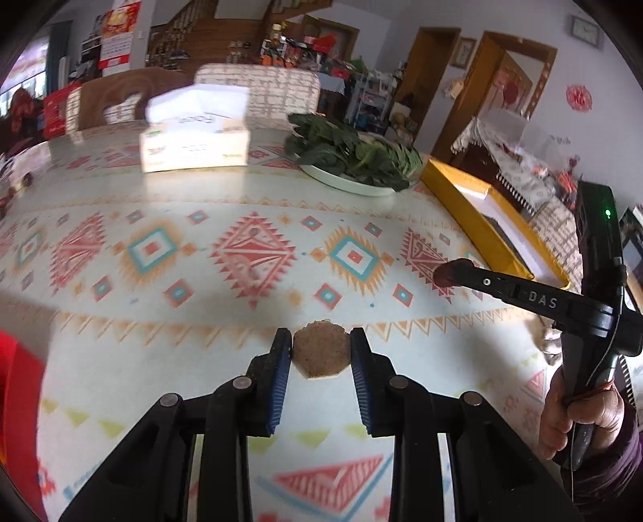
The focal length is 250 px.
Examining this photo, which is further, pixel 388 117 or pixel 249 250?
pixel 388 117

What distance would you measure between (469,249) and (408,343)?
20.9 cm

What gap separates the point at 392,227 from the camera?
28.3 cm

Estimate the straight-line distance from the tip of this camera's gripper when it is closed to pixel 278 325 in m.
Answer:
0.04

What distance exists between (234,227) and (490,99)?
10.231ft

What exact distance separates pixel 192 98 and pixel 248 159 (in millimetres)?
123

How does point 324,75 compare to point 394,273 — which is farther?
point 324,75

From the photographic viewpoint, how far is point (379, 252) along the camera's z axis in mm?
244

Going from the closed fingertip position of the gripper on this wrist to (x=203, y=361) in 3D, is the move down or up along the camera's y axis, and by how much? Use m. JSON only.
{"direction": "down", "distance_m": 0.021}

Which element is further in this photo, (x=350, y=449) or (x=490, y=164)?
(x=490, y=164)

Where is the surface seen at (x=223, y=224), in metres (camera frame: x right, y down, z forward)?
(-0.090, -0.043, 0.214)

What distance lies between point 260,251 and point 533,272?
1.539 ft

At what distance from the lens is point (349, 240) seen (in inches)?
9.58

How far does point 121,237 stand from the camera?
17.2 cm

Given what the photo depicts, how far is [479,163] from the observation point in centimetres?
129.9

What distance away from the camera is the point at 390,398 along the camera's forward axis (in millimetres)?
73

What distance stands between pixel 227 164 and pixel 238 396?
0.951 feet

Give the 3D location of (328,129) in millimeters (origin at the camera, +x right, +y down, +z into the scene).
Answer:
(11, -200, 309)

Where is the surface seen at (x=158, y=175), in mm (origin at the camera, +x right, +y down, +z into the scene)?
(-202, -119, 244)

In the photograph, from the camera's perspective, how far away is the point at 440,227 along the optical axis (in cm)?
32.0

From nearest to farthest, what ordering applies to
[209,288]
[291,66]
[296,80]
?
[209,288], [296,80], [291,66]

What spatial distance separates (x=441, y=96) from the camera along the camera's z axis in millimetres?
2098

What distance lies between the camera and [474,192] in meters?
0.48

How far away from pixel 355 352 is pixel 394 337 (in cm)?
9.0

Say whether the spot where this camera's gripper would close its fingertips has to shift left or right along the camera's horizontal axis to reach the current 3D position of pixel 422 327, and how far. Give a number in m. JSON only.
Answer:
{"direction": "right", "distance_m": 0.087}

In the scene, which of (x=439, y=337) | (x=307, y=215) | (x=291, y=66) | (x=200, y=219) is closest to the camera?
(x=439, y=337)

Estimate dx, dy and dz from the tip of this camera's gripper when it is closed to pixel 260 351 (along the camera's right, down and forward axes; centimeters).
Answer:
(-3.8, 1.6, 1.7)
